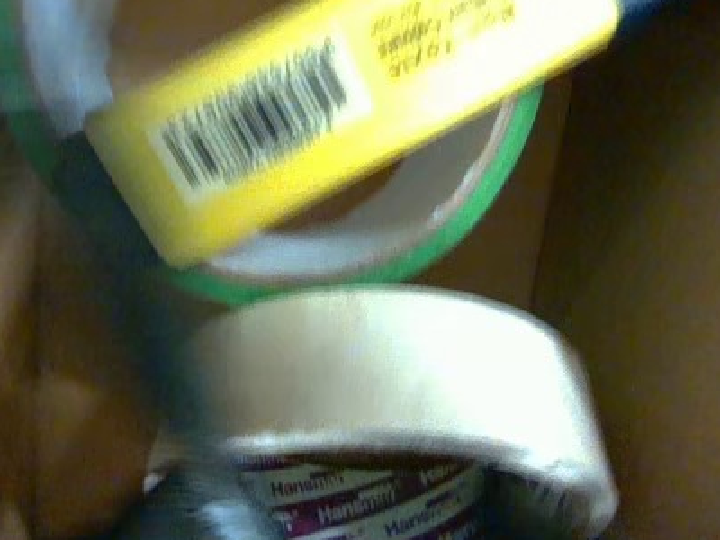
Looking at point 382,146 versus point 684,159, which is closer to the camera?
point 382,146

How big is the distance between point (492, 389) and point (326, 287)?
0.112ft

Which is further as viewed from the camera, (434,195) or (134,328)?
(134,328)

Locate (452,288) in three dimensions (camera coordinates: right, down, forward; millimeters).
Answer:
(25, 5, 158)

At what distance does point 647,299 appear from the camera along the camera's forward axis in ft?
0.392

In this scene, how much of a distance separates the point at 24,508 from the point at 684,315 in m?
0.162

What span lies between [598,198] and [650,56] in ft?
0.104

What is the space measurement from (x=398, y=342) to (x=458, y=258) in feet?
0.225

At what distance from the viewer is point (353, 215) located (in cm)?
14.1

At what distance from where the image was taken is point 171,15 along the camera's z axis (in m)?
0.133

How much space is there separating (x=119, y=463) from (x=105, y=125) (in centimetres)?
10.5

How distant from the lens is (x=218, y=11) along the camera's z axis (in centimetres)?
13.5

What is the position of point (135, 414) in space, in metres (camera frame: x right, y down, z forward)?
(-0.059, 0.038, 0.151)

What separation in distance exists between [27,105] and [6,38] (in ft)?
0.034

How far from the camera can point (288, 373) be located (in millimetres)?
92

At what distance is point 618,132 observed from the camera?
13.3 centimetres

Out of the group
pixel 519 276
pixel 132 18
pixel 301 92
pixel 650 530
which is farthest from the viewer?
pixel 519 276

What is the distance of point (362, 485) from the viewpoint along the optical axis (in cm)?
15.0

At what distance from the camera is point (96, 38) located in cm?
13.1

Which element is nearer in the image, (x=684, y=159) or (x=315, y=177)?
(x=315, y=177)

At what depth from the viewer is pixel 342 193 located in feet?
0.473

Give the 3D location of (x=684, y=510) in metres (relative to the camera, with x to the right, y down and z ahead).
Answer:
(0.058, 0.043, 0.104)

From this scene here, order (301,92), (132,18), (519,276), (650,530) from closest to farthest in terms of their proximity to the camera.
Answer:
(301,92)
(650,530)
(132,18)
(519,276)
